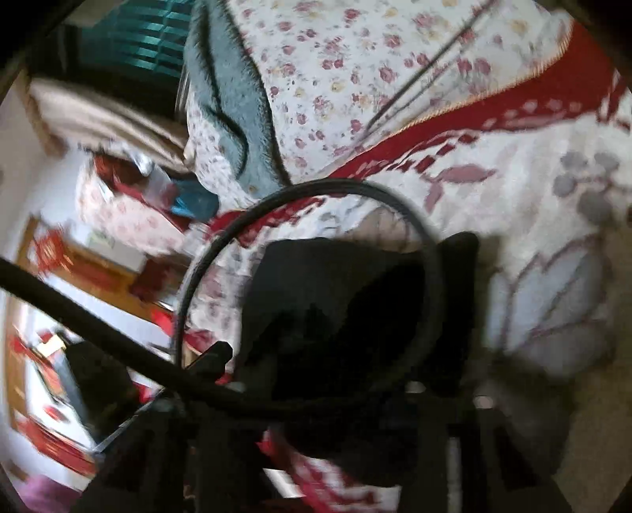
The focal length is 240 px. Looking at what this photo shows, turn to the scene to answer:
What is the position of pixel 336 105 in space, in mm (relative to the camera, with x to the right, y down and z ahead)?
(36, -304, 346)

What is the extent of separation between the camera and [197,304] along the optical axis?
2.342 feet

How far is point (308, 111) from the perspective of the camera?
394 millimetres

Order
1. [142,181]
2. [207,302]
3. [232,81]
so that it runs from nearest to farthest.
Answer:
[232,81] < [207,302] < [142,181]

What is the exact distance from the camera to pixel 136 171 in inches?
40.44

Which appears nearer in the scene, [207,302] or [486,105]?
[486,105]

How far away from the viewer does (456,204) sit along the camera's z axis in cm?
15.7

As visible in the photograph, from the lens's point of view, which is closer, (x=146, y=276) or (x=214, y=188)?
(x=214, y=188)

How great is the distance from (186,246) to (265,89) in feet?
4.611

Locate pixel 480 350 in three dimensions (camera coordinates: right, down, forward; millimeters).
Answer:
(88, 38, 103)

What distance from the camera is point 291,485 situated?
0.168 metres

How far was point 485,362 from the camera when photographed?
0.098 m

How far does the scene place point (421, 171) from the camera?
0.213 m

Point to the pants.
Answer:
(356, 316)

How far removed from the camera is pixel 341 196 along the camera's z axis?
13.42 inches

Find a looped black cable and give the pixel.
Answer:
(308,276)

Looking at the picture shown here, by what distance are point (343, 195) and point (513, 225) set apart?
255 millimetres

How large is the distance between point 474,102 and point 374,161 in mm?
176

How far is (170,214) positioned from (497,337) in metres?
1.358
